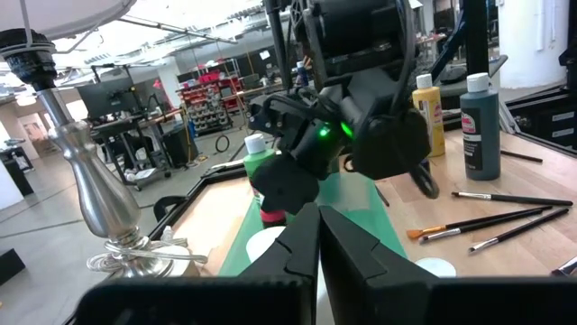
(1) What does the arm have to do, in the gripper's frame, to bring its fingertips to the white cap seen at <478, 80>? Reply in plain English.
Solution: The gripper-frame move from the fingertips to the white cap seen at <478, 80> is 27.0 cm to the right, 2.7 cm up and 35.7 cm forward.
